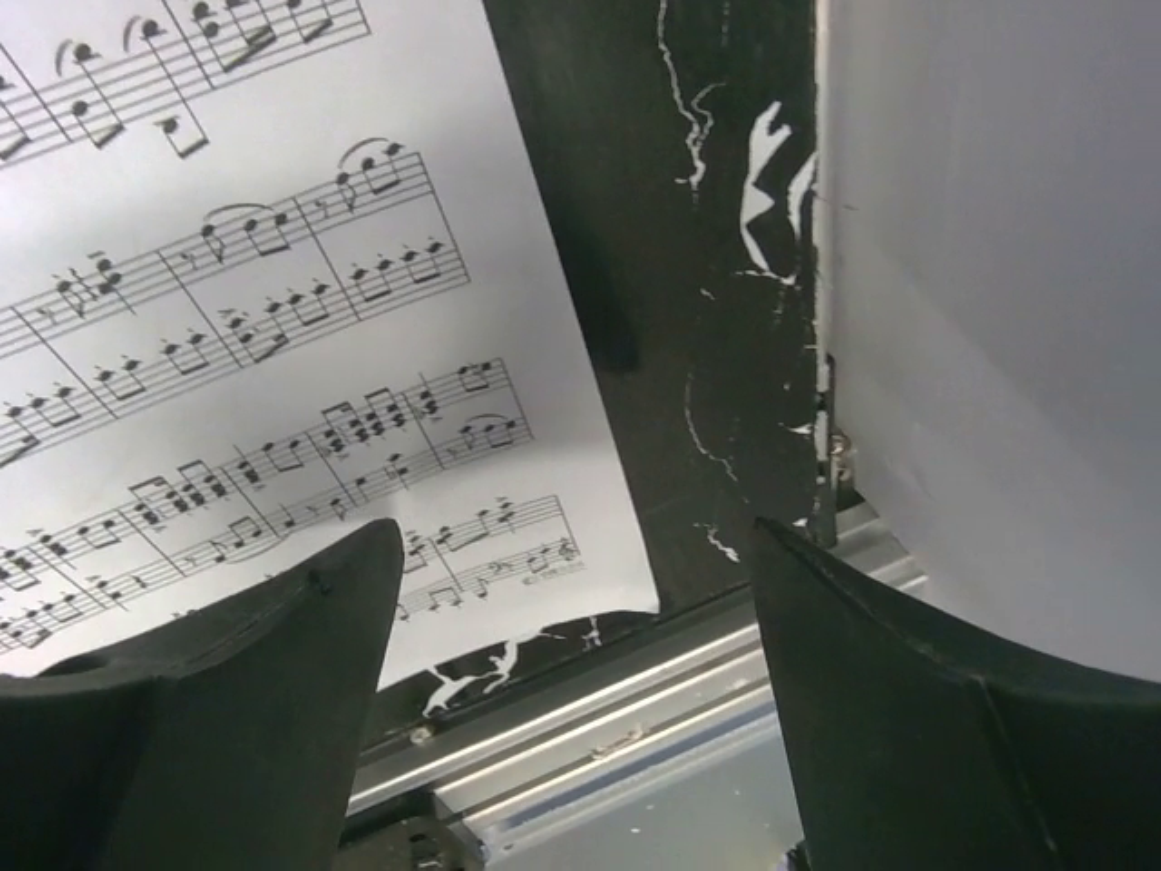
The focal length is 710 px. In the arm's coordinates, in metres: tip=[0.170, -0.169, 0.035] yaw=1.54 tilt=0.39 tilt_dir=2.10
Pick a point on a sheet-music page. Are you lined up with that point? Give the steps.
Sheet-music page: at (287, 322)
Going straight down, the gripper lands at: (540, 465)
Gap right in the picture ≈ -0.045 m
Gap up in the picture ≈ 0.047 m
Picture right, in the arm's axes = (cos(yaw), sin(yaw)) = (cos(1.54), sin(1.54)) = (0.031, 1.000)
Picture up, in the arm's axes = (-sin(yaw), cos(yaw)) = (-1.000, 0.031)
Move = gap right · picture right + gap up · picture up = -0.045 · (0.031, 1.000) + 0.047 · (-1.000, 0.031) = (-0.048, -0.044) m
New position = tip + move = (0.170, -0.169) + (-0.048, -0.044) = (0.122, -0.213) m
Distance to move = √((-0.048)² + (-0.044)²) = 0.065 m
Lined up (within 0.02 m)? 0.065 ≥ 0.02, so no
